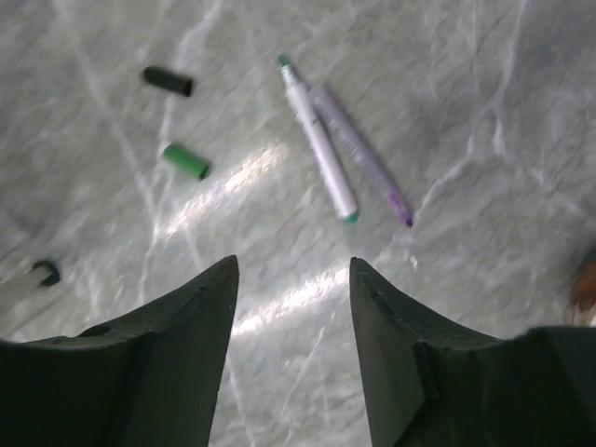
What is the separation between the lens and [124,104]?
0.818ft

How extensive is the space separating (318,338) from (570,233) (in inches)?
7.17

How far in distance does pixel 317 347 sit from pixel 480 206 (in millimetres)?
154

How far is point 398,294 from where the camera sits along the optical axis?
102 millimetres

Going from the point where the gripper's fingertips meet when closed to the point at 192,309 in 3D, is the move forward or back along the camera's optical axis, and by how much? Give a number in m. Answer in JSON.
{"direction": "back", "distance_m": 0.058}

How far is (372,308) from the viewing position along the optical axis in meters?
0.093

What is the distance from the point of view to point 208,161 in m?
0.251

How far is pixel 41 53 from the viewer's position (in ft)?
0.816

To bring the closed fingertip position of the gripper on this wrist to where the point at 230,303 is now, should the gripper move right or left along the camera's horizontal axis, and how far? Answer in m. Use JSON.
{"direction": "left", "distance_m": 0.021}

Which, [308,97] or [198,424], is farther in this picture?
[308,97]

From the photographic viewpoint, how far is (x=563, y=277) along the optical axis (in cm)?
23.2

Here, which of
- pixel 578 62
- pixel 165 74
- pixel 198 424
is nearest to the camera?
pixel 198 424

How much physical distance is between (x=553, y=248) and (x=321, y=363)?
0.589 feet

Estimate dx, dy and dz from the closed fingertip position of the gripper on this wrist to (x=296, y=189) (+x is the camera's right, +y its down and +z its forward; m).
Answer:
(0.000, -0.040, 0.097)

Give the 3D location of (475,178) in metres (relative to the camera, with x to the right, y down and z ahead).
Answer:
(0.105, -0.027, 0.225)

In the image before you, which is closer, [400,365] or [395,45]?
[400,365]

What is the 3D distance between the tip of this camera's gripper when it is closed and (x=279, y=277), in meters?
0.121

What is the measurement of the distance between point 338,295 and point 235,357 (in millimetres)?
103

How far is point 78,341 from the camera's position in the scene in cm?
6.6

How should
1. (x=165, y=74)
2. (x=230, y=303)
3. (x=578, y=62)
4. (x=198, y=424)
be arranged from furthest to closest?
1. (x=165, y=74)
2. (x=578, y=62)
3. (x=230, y=303)
4. (x=198, y=424)

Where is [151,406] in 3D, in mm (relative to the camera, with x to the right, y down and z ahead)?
(-29, 34, 67)

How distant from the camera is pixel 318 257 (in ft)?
0.844

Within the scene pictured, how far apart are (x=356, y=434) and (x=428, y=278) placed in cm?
14.9

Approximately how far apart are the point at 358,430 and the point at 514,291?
0.165 m

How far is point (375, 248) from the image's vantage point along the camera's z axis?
9.77 inches

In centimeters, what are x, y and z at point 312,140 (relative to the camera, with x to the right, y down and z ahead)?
(0.5, -5.2, 23.3)

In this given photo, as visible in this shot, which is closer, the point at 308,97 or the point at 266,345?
the point at 308,97
